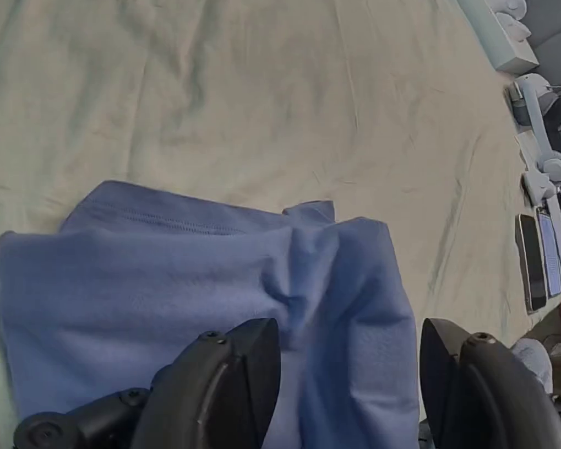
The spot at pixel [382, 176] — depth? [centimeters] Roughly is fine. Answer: Depth: 28 cm.
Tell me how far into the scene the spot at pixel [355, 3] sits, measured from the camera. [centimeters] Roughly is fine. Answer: 33 cm, roughly.
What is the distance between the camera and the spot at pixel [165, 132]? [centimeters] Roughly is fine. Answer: It's 20 cm away.
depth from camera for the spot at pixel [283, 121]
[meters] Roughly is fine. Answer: It's about 0.25 m away.
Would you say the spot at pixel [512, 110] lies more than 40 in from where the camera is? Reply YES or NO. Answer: NO.
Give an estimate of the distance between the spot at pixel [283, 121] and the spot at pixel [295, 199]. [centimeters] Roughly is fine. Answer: 7 cm
